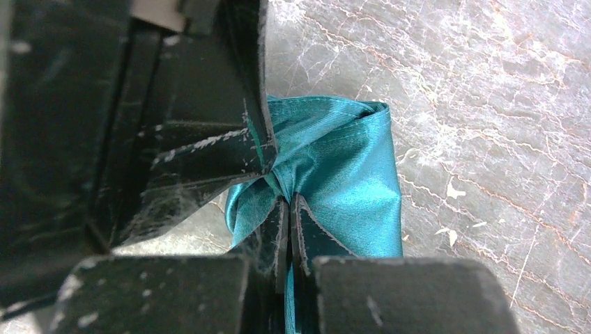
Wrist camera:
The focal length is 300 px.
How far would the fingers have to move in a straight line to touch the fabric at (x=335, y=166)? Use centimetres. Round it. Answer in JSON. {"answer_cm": 3}
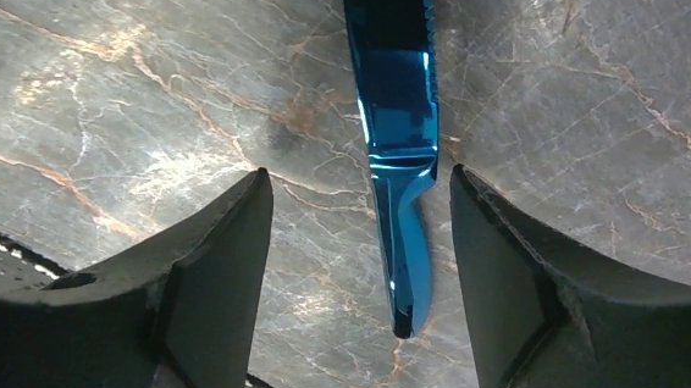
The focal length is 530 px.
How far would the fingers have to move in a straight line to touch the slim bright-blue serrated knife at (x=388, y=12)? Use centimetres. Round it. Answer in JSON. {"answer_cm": 5}
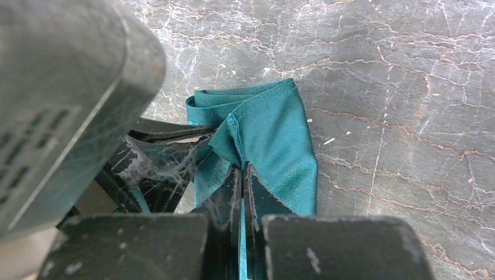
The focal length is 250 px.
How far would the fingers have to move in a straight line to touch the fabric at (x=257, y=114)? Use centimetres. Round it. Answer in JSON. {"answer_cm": 3}
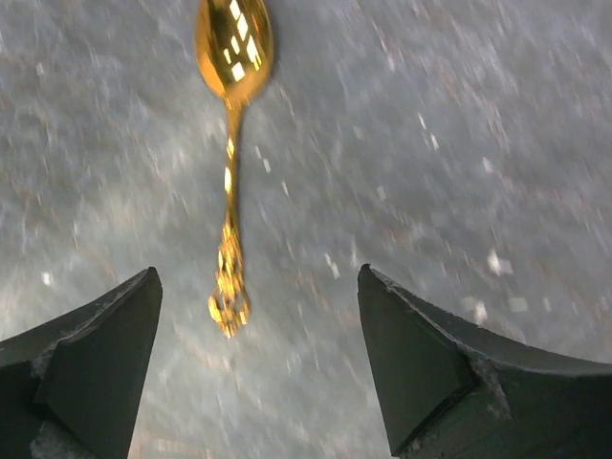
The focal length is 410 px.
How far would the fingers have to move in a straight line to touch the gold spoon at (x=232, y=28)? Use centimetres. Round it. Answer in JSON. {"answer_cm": 10}
